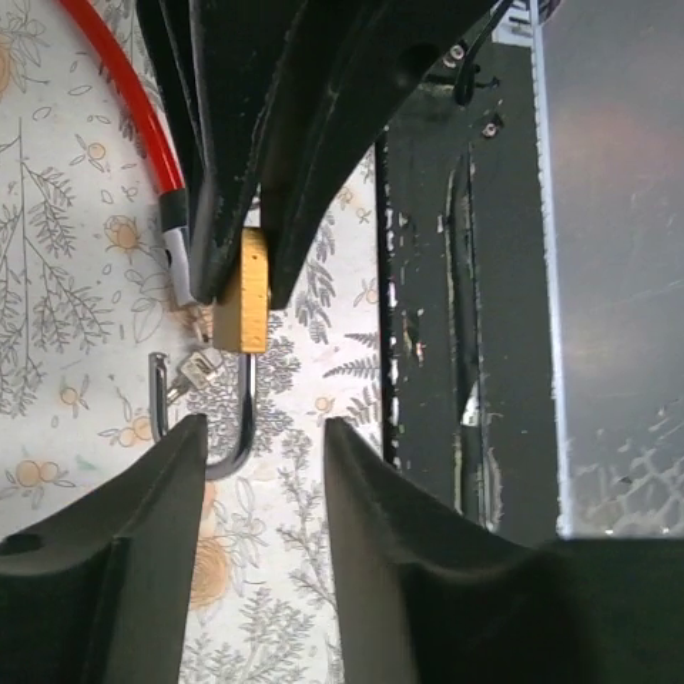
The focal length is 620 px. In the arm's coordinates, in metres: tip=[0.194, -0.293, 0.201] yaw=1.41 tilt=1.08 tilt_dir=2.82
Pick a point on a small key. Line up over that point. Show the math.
Small key: at (201, 366)
Spot straight below the gripper: (166, 444)
Error right in the picture ≈ 0.017 m
Error up in the picture ≈ 0.042 m
Picture right, in the arm's axes = (cos(yaw), sin(yaw)) = (cos(1.41), sin(1.41)) = (0.160, 0.987)
Picture up, in the arm's axes = (-sin(yaw), cos(yaw)) = (-0.987, 0.160)
Move = error right · picture right + error up · picture up = 0.017 · (0.160, 0.987) + 0.042 · (-0.987, 0.160) = (-0.039, 0.023) m
Goal = tip + move = (0.194, -0.293) + (-0.039, 0.023) = (0.155, -0.270) m
Distance to move = √((-0.039)² + 0.023²) = 0.045 m
Lined up to begin with (within 0.02 m)? 0.045 ≥ 0.02, so no
